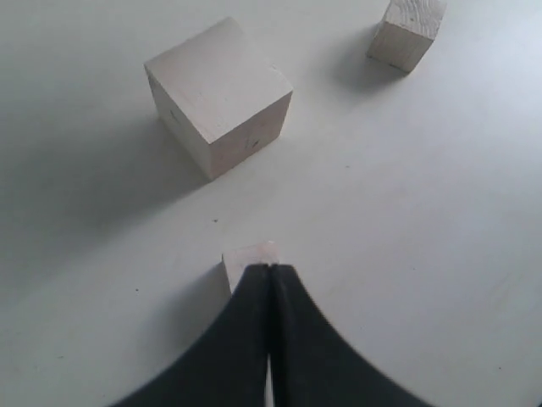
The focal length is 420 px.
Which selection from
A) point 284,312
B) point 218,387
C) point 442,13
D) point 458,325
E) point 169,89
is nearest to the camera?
point 218,387

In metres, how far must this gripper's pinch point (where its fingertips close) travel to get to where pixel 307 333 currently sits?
0.04

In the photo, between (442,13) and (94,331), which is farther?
(442,13)

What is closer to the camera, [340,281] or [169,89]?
[169,89]

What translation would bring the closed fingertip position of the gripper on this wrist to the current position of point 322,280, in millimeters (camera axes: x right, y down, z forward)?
(42, 47, 224)

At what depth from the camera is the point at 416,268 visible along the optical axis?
14.04 inches

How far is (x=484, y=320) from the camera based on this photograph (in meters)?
0.35

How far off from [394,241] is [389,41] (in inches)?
7.45

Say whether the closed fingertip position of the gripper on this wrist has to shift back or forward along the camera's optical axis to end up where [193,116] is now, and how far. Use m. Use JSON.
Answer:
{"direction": "forward", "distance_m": 0.175}

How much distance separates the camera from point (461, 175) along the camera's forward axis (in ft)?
1.29

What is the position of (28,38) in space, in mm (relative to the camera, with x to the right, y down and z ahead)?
(-225, -136, 393)

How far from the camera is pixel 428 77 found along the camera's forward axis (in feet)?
1.40

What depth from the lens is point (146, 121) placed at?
1.234 feet

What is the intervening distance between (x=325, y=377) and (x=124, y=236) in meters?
0.30

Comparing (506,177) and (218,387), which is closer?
(218,387)

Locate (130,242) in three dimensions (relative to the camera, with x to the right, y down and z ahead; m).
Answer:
(-0.112, 0.047, 0.337)

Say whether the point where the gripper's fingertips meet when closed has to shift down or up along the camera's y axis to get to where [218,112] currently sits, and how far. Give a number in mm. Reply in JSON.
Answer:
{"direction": "up", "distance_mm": 84}

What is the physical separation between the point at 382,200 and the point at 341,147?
0.200ft

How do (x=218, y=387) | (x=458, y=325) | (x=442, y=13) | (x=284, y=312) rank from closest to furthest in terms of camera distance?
(x=218, y=387), (x=284, y=312), (x=458, y=325), (x=442, y=13)

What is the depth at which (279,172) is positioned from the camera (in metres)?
0.37

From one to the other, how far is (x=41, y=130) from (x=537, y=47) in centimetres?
50.6

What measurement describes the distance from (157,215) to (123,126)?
89mm

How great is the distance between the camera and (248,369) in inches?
2.69

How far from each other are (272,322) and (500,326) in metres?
0.32

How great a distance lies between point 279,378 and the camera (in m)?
0.09

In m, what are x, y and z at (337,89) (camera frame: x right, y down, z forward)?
(0.067, -0.094, 0.411)

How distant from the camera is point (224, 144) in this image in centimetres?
31.0
